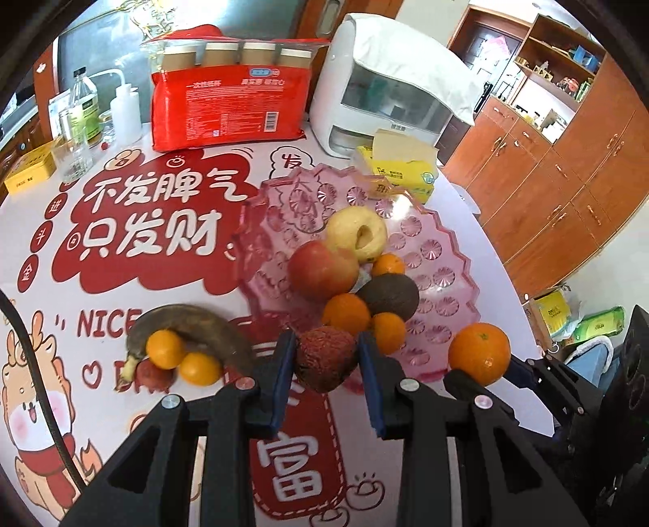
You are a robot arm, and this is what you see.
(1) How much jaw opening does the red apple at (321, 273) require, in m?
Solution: 0.066 m.
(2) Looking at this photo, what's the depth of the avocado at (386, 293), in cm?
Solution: 23.6 cm.
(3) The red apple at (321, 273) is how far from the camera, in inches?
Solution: 8.8 in.
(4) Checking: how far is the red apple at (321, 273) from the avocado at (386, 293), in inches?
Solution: 2.6 in.
